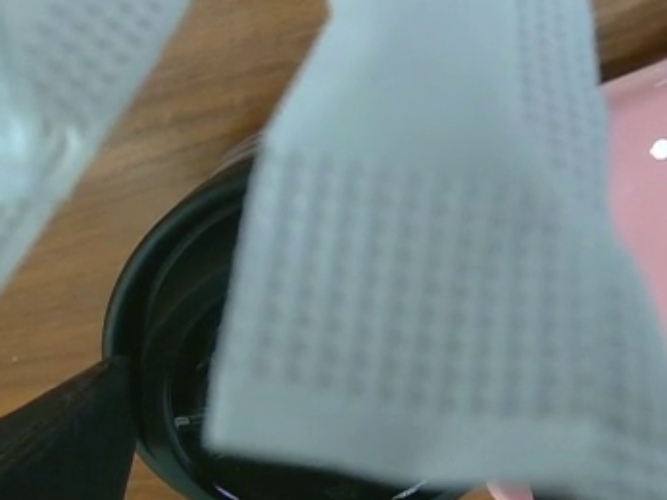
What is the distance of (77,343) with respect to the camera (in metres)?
0.256

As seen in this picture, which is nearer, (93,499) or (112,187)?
(93,499)

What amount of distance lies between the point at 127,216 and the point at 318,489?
12.1 centimetres

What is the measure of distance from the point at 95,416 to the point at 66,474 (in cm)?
1.4

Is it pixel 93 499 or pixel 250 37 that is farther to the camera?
pixel 250 37

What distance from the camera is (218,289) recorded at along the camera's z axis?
0.138 m

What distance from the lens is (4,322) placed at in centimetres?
25.2

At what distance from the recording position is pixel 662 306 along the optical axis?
254 millimetres

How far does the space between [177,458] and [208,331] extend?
0.030 m

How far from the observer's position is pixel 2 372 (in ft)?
0.850

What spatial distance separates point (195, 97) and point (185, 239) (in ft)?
0.321

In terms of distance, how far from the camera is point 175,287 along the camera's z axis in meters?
0.140

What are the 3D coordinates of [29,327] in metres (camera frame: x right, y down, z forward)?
(-0.102, 0.026, 0.253)

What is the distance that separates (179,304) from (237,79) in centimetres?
10.6

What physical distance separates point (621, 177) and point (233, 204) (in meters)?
0.144

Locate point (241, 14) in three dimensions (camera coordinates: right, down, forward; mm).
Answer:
(-26, -67, 219)

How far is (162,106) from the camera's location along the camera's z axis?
22.8 cm

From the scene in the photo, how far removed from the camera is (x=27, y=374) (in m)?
0.260

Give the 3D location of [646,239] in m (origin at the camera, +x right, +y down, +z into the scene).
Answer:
(0.101, -0.003, 0.243)

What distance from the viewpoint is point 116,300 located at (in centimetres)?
14.2

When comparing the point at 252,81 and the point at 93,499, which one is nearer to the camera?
the point at 93,499
